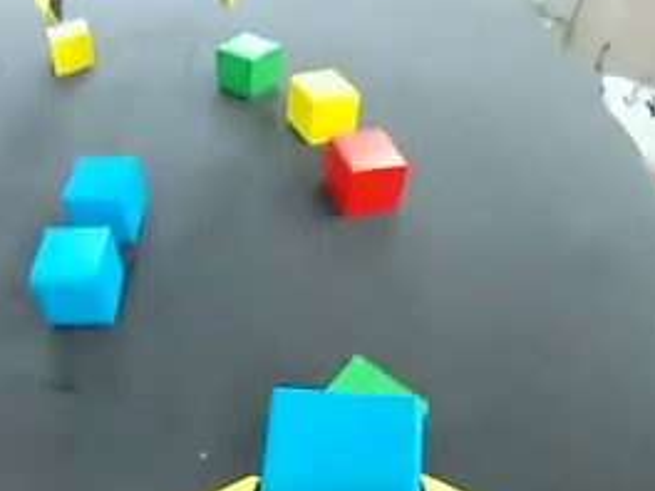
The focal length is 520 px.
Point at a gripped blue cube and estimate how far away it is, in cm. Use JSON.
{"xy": [343, 455], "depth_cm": 9.6}
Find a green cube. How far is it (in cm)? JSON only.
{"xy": [249, 58], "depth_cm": 29.7}
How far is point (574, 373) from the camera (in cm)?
21.7
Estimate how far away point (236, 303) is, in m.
0.222
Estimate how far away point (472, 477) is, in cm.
18.3
